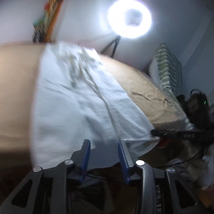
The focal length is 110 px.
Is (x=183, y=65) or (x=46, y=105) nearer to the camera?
(x=46, y=105)

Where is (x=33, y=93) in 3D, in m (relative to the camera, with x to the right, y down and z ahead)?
(-0.144, -0.030, 0.171)

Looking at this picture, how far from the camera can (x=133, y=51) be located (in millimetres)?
785

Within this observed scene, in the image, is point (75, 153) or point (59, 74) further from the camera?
point (59, 74)

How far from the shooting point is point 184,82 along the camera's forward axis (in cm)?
109.7

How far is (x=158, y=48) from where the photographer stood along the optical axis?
82.8 centimetres

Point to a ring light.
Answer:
(129,16)

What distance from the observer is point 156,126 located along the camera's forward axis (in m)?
0.312

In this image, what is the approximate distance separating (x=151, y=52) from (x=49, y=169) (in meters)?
1.082

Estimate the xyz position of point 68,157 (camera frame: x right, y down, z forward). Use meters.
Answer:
(-0.045, 0.059, 0.109)

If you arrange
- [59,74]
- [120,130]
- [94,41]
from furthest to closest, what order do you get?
[94,41] → [59,74] → [120,130]

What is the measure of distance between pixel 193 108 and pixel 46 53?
0.483 metres

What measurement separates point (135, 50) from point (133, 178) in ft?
3.035

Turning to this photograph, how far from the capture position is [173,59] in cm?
90.6

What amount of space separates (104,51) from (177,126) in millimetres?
675

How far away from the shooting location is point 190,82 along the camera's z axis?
1054 mm

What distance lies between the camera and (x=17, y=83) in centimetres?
16.7

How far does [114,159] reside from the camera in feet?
0.612
